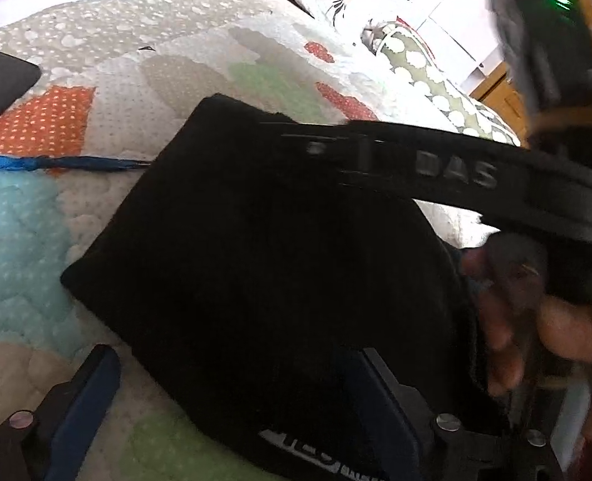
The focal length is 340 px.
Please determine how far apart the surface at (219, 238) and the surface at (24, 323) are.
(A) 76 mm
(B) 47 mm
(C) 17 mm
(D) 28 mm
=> A
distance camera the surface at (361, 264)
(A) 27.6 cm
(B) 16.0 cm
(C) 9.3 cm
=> B
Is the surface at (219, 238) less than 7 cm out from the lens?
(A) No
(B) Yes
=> A
